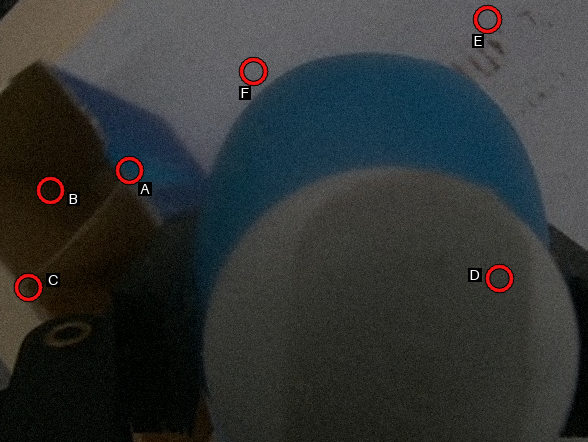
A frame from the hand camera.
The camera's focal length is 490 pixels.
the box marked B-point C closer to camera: point C
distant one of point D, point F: point F
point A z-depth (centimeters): 29
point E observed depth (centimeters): 40
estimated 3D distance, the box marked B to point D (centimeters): 41
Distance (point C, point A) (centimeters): 10
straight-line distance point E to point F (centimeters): 20
